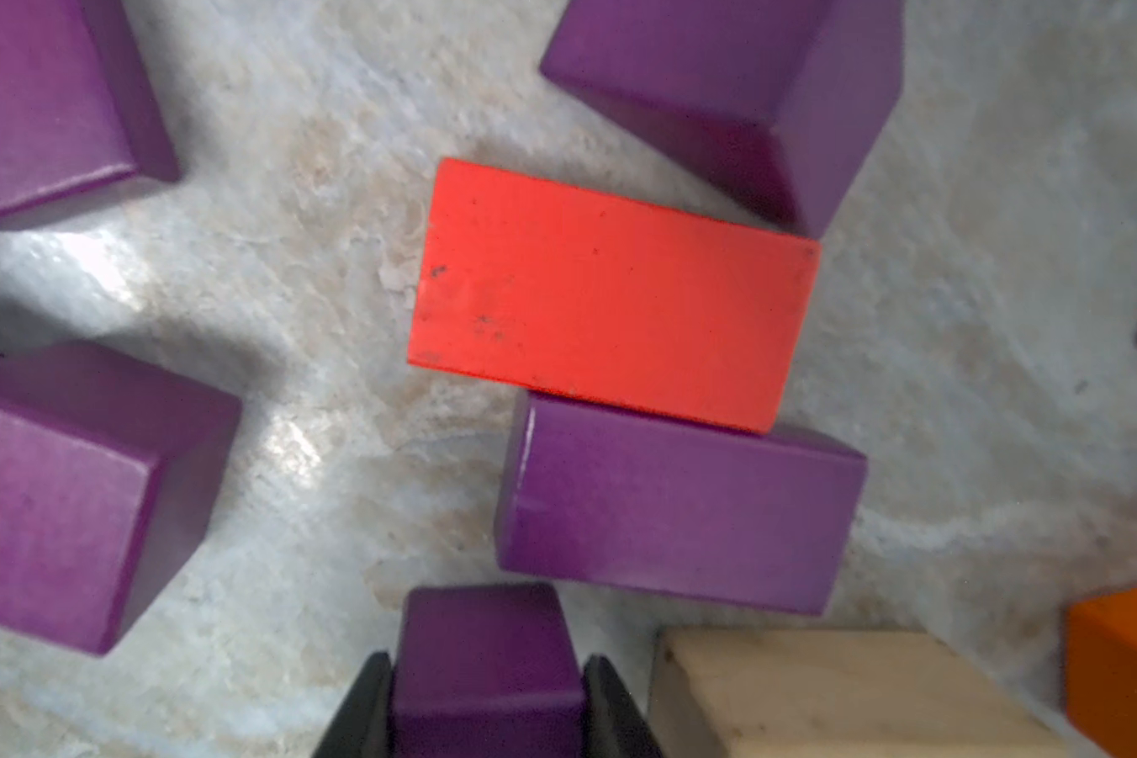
[request] Guess the length of the orange block at (580, 294).
[reply] 5.8 centimetres.
